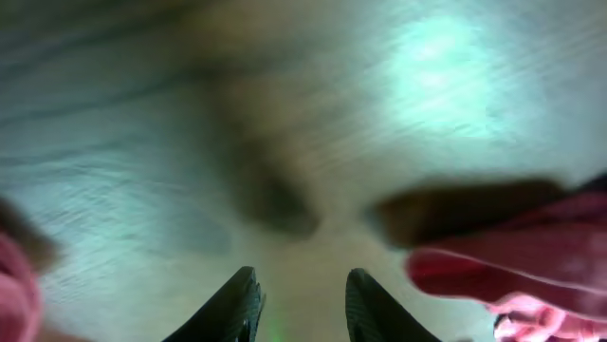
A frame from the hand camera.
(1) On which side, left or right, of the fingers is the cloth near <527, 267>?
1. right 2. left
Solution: 1
